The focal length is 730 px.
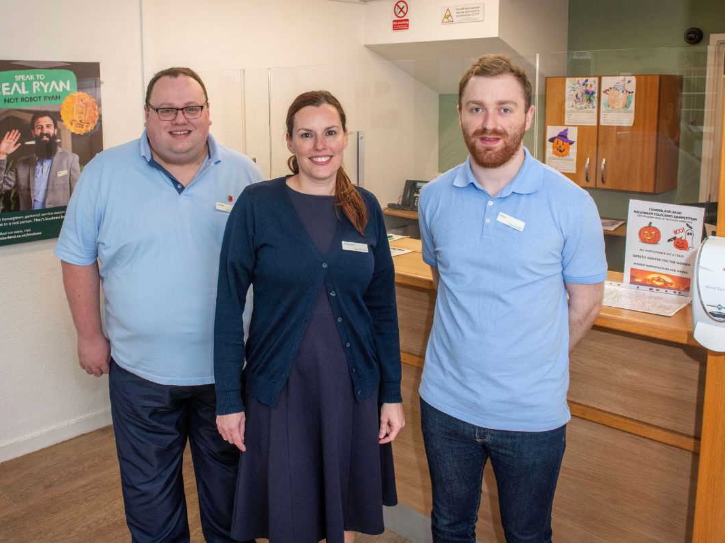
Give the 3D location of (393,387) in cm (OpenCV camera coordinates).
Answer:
(8, 30, 192)

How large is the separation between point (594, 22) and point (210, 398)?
4.10 metres

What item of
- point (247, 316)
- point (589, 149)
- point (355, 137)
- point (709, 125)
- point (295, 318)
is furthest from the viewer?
point (355, 137)

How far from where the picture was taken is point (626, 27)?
4894 millimetres

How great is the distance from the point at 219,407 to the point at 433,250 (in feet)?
2.24

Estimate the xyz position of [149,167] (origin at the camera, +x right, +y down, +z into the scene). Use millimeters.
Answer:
(-604, -293, 2060)

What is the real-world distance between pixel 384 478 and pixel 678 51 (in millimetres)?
2066

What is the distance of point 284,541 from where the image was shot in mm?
1861

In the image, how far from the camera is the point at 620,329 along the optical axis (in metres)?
1.96

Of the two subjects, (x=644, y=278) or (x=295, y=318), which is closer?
(x=295, y=318)

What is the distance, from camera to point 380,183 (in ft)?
14.0

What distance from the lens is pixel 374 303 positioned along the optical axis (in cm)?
191

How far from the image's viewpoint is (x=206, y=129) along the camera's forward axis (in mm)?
2088

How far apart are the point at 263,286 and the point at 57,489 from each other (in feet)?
6.19

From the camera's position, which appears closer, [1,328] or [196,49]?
[1,328]

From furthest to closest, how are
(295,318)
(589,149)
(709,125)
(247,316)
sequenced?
(589,149) > (709,125) > (247,316) > (295,318)

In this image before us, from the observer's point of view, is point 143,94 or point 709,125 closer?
point 709,125

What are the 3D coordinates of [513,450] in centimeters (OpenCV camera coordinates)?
(35, 42, 173)

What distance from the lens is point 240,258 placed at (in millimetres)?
1757

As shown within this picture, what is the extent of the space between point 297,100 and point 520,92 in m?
0.54

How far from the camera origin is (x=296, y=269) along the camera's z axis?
1740 millimetres

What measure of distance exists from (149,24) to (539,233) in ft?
8.72

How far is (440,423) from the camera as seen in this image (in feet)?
5.93
